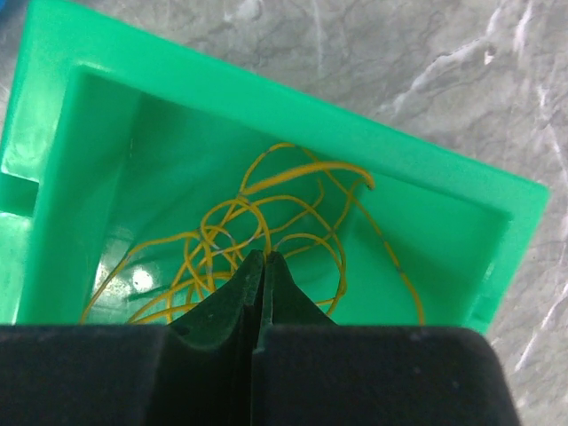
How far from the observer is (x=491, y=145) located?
0.183 m

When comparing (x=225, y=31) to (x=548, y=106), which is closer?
(x=225, y=31)

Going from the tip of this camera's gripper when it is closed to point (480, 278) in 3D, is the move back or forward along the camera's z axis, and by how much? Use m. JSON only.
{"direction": "back", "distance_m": 0.044}

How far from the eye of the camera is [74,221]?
98 mm

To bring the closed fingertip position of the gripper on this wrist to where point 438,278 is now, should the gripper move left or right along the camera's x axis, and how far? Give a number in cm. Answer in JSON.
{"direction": "right", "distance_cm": 5.5}

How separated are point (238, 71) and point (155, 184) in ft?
0.289

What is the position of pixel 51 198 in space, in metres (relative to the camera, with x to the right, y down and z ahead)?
(-0.047, -0.003, 0.076)

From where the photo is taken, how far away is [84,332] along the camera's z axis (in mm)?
33

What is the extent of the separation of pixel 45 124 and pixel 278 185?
0.325ft

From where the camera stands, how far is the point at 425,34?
16.1 cm

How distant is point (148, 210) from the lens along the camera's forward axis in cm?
15.1

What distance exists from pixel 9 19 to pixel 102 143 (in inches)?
2.61

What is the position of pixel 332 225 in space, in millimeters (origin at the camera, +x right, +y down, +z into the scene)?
(21, 6, 170)

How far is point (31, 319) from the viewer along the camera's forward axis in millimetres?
87

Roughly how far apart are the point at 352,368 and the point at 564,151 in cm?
21.6

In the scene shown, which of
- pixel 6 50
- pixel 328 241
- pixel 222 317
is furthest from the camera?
pixel 328 241

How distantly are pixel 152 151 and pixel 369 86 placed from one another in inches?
3.63

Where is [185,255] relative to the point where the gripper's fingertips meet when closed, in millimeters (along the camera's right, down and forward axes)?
(-33, -1, 8)

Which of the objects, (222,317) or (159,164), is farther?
(159,164)

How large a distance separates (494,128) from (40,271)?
0.188 meters

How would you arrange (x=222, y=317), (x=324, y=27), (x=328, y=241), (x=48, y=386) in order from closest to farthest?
(x=48, y=386) → (x=222, y=317) → (x=324, y=27) → (x=328, y=241)

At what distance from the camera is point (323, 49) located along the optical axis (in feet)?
0.501

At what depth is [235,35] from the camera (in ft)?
0.472

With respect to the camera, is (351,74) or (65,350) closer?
(65,350)

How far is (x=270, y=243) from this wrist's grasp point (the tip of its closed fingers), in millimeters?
13

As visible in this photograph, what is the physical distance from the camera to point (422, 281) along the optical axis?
4.95 inches

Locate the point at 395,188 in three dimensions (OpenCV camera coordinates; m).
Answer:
(0.041, -0.009, 0.144)
